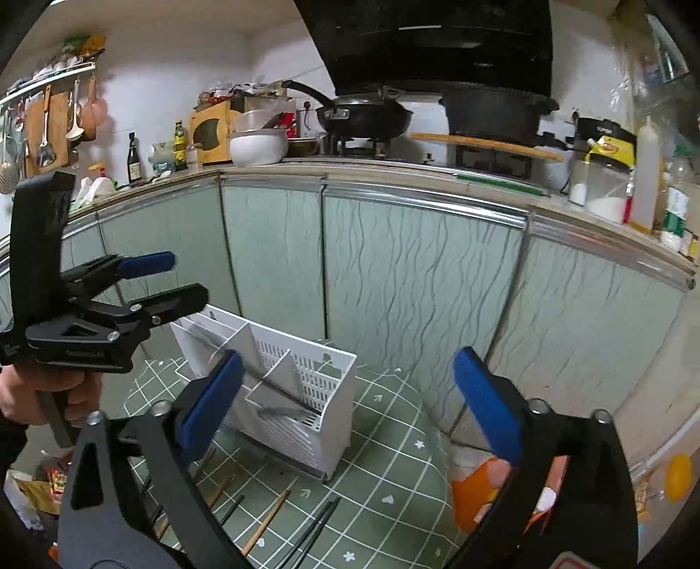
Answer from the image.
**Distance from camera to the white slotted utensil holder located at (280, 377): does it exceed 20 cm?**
yep

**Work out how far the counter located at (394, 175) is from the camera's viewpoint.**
approximately 49.9 cm

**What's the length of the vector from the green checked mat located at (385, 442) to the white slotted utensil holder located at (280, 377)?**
approximately 19.6 cm

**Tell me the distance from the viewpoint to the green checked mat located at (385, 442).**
approximately 34.2 cm

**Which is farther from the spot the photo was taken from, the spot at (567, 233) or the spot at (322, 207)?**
the spot at (322, 207)

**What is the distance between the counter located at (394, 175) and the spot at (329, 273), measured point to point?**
approximately 30.6 cm

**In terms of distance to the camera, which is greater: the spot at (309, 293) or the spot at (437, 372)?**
the spot at (309, 293)

